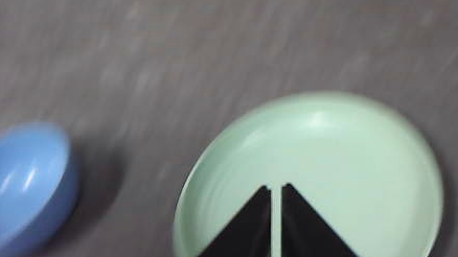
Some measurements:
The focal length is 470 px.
Query: How far must you still advance to be level with the green plate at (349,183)?
(A) 21.8 centimetres (B) 54.3 centimetres (C) 13.8 centimetres (D) 34.4 centimetres
Result: A
Query: How much does the wrist need to advance for the fingertips to be even with the blue bowl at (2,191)?
(A) 29.3 centimetres (B) 13.8 centimetres
Result: A
Query: does the gripper need to shift right to line up with the green plate
(A) Yes (B) No
Result: A
